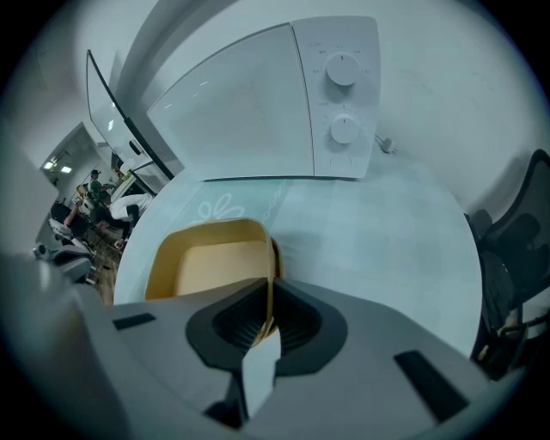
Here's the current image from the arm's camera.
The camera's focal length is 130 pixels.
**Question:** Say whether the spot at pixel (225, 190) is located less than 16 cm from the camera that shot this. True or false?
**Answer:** false

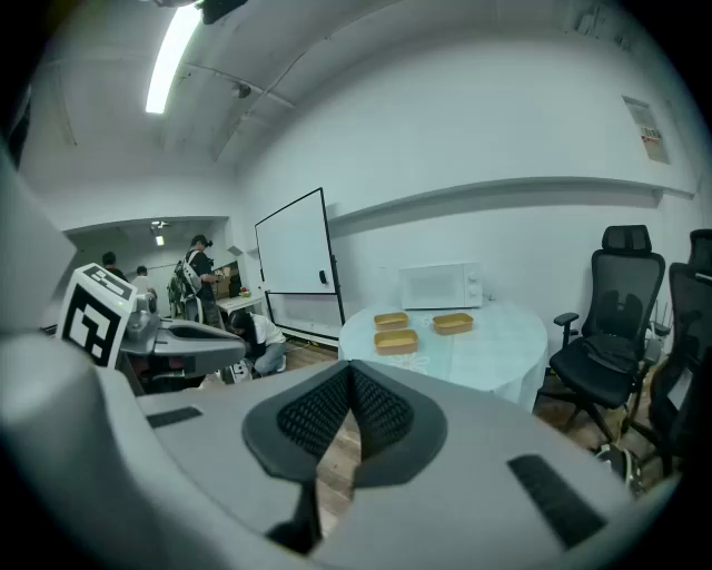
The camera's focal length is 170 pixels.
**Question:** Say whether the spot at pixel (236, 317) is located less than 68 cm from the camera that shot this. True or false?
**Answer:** false

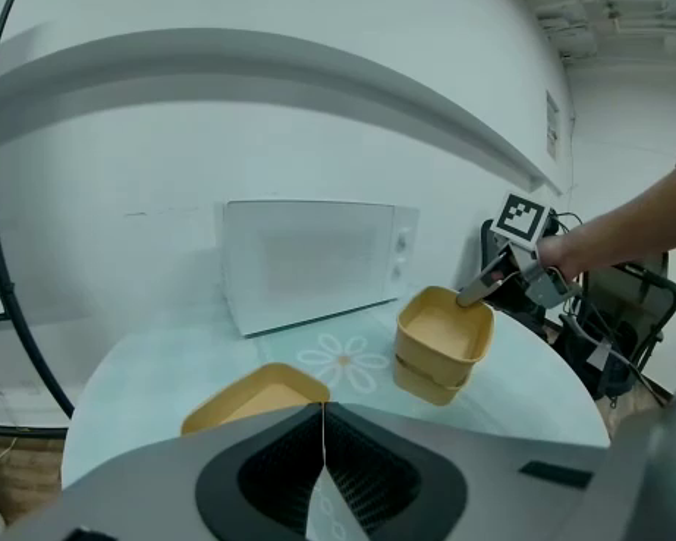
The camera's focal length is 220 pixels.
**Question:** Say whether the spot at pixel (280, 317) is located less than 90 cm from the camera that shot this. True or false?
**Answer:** true

